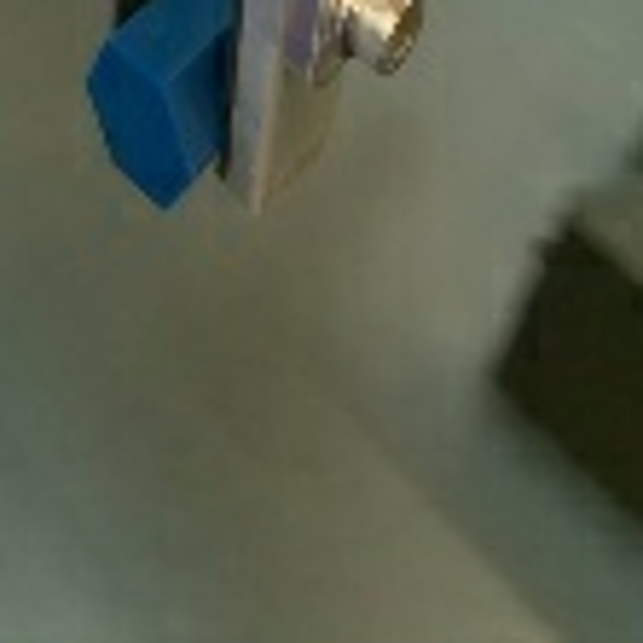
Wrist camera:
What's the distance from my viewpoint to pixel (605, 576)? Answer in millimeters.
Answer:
202 mm
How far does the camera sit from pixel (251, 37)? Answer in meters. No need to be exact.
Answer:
0.12 m
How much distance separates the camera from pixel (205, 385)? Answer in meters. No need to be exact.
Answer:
0.21 m
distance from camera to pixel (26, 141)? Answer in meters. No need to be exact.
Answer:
0.23 m
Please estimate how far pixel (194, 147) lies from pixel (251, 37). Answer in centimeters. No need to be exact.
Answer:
2 cm
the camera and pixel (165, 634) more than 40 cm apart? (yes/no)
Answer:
no
